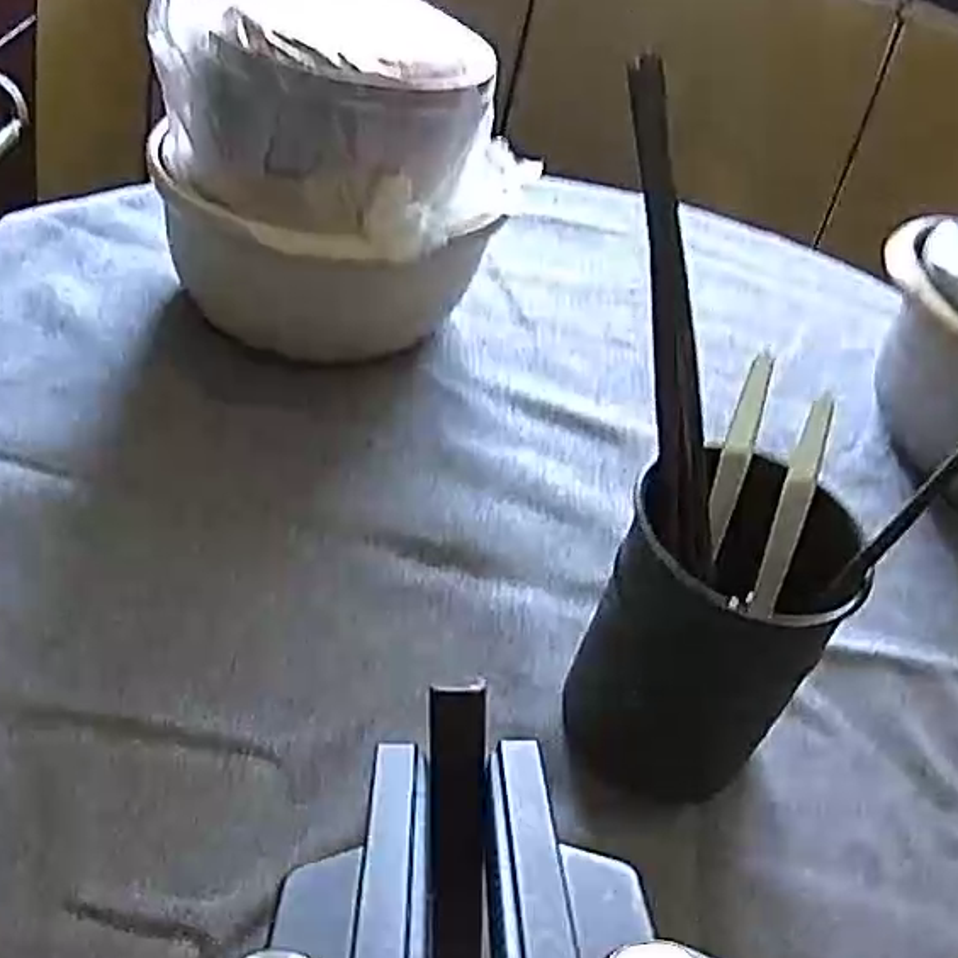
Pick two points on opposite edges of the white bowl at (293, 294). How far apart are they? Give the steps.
Real size ≈ 14.3 cm
Edge pixels: (165, 223), (453, 303)
Size in pixels = √((453 - 165)² + (303 - 223)²) = 299 px
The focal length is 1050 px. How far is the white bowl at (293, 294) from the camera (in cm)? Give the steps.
Depth = focal length × real size / size in pixels = 1050 × 14.3 / 299 = 50.2 cm
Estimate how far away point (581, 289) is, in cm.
60.7
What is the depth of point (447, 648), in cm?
39.2
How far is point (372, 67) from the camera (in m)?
0.41
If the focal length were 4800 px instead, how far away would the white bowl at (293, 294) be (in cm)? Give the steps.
Depth = focal length × real size / size in pixels = 4800 × 14.3 / 299 = 229.6 cm
